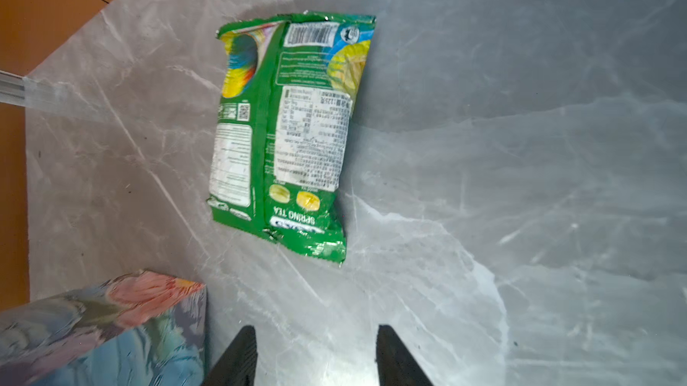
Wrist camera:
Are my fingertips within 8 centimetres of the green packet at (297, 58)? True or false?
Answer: False.
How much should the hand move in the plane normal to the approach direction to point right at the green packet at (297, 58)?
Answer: Left: 0.9 centimetres, up: 8.5 centimetres.
